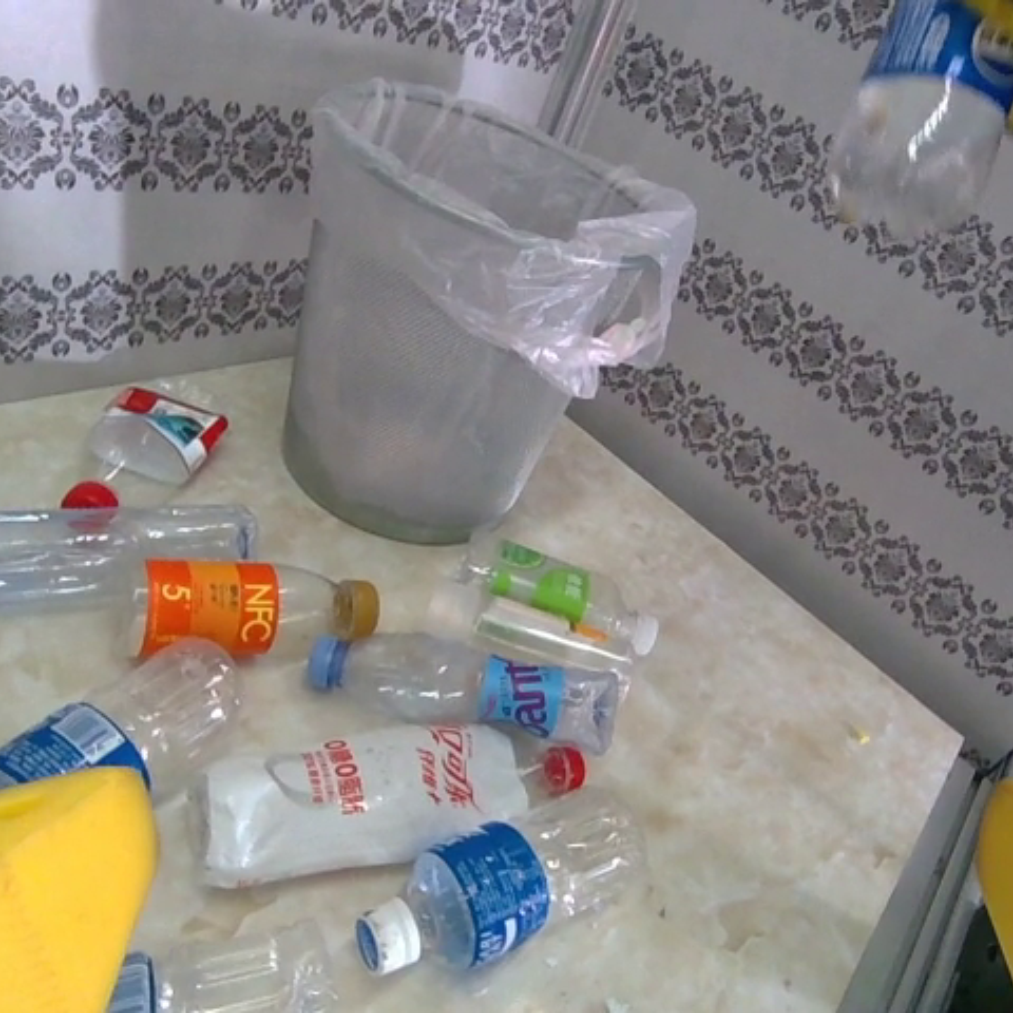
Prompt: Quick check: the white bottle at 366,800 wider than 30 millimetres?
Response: Yes.

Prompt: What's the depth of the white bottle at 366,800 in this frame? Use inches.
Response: Approx. 17.6 inches.

